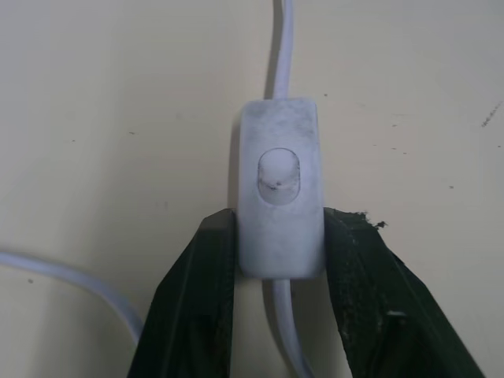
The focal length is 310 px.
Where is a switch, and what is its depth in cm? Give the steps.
Pixel: (279, 189)
Edge pixels: (278, 148), (278, 205)
Apparent span = 205 - 148 = 57 px
Real span ~ 1.7 cm
Depth = focal length * real span / apparent span = 310 * 1.7 / 57 = 9.2 cm
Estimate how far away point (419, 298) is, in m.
0.063
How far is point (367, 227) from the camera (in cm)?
7.6
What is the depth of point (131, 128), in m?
0.114
